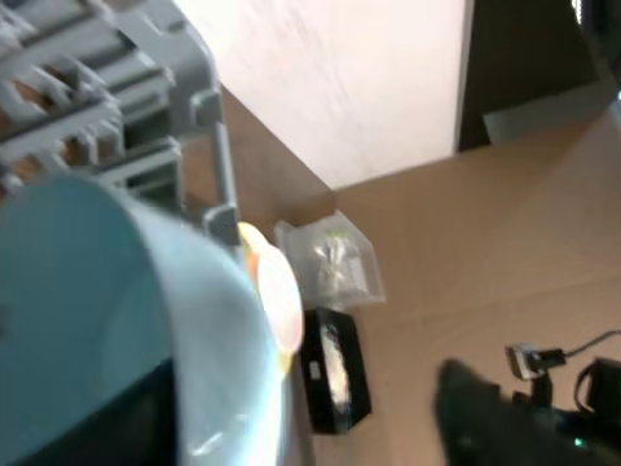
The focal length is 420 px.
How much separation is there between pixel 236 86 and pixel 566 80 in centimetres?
91.8

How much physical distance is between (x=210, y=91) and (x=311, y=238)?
1.423ft

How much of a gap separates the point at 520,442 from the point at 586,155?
49.67 inches

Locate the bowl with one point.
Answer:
(113, 322)

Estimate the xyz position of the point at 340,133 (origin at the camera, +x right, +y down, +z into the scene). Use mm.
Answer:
(63, -208, 886)

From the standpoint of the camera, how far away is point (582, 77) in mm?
1096

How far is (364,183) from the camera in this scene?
4.058 ft

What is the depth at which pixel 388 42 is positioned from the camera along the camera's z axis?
614mm

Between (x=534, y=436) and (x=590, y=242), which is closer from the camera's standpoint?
(x=534, y=436)

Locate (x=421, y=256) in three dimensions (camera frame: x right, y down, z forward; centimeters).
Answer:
(30.2, 6.6, 115.4)

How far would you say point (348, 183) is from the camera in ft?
4.030

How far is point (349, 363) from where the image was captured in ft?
2.781

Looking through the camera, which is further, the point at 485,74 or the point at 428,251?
the point at 428,251

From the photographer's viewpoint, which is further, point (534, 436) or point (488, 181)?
point (488, 181)

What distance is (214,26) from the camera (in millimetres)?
497

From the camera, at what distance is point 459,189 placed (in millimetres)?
1160

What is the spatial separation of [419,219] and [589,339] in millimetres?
503

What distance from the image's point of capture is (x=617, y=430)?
0.487m
